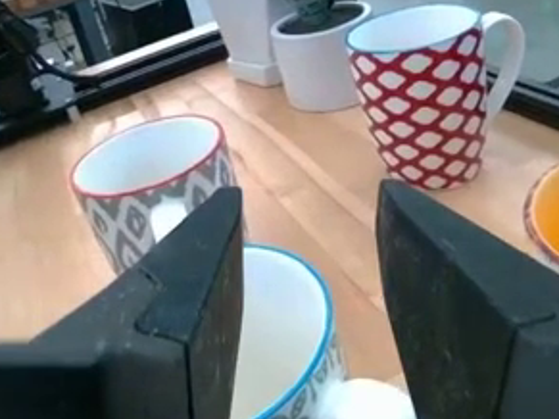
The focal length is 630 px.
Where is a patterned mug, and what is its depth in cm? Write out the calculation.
Pixel: (433, 106)
Edge pixels: (436, 6), (436, 187)
Apparent size = 187 - 6 = 181 px
Real size ≈ 11.7 cm
Distance = focal length × real size / apparent size = 630 × 11.7 / 181 = 40.7 cm
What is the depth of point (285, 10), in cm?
61.3
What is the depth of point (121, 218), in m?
0.302
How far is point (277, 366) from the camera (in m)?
0.182
